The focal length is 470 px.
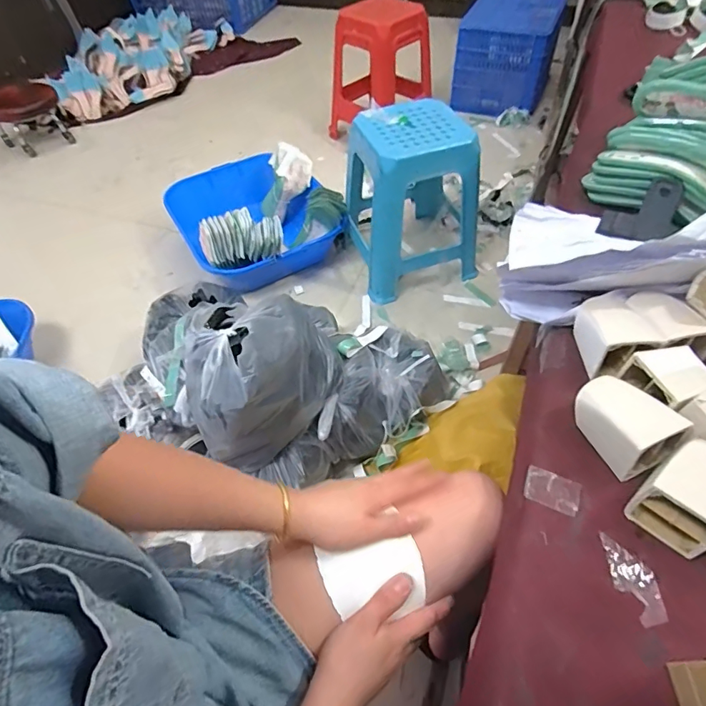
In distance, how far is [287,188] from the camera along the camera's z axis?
5.520 feet

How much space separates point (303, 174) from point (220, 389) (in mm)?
1064

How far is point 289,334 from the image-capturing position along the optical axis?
920 mm

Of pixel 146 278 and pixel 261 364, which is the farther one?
pixel 146 278

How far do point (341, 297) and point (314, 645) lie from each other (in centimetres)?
125.0

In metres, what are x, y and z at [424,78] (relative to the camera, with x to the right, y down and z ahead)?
(0.310, -1.198, 2.036)

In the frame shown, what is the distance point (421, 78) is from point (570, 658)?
2213 mm

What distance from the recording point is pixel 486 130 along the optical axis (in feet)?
7.102

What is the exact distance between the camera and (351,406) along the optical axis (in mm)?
1055

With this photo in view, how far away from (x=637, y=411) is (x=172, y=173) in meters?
2.201

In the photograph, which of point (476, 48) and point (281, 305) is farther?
point (476, 48)

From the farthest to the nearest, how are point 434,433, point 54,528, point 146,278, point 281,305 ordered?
point 146,278 > point 434,433 > point 281,305 > point 54,528

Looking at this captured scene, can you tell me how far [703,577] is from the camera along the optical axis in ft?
1.209

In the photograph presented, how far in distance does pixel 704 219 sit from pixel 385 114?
108.4 cm

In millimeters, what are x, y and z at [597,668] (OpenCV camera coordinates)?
(177, 228, 337)

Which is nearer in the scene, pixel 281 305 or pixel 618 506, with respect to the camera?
pixel 618 506

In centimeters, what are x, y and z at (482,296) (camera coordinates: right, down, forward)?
(42.8, -18.5, 154.0)

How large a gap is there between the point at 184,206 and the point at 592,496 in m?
1.702

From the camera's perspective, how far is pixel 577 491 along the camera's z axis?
416mm

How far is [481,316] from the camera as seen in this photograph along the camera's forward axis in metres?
1.449

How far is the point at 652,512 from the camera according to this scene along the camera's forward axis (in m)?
0.389

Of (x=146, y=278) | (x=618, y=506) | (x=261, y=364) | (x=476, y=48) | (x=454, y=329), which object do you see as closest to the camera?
(x=618, y=506)

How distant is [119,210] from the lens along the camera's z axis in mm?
2075
